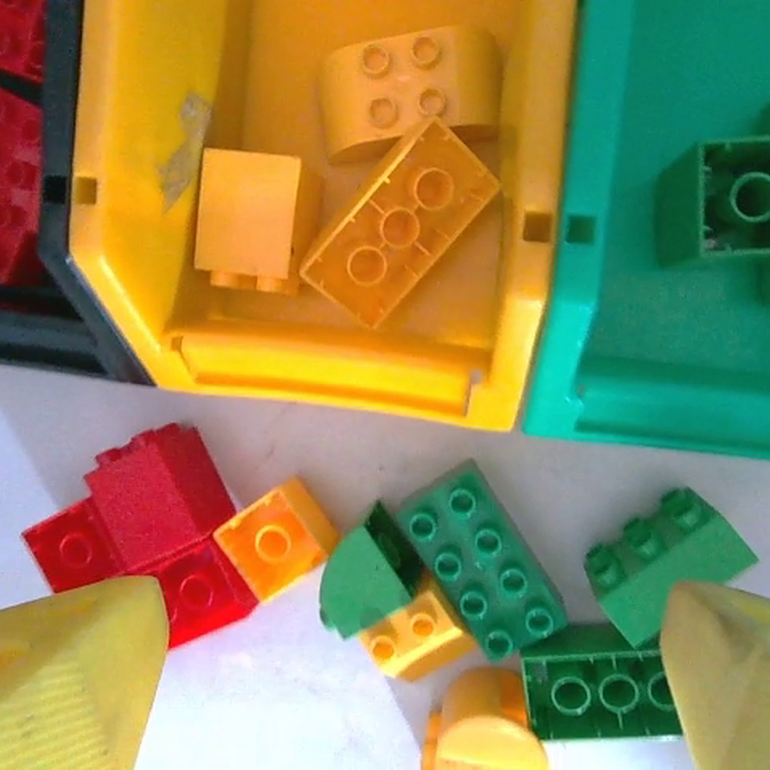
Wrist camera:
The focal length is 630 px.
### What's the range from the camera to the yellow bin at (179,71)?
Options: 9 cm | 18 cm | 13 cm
18 cm

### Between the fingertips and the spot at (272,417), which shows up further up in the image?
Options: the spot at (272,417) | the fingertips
the spot at (272,417)

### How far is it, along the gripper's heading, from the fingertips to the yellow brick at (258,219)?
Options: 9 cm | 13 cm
13 cm

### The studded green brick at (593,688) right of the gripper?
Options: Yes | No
Yes

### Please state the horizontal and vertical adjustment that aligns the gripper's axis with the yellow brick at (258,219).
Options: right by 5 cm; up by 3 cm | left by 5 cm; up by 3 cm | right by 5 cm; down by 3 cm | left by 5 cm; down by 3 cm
left by 5 cm; up by 3 cm

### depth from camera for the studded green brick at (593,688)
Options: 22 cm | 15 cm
22 cm

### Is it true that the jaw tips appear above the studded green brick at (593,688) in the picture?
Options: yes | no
yes

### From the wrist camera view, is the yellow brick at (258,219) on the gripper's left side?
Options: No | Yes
Yes

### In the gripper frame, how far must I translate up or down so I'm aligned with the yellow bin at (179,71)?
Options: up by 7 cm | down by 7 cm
up by 7 cm

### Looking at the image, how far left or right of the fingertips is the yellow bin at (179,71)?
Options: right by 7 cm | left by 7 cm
left by 7 cm

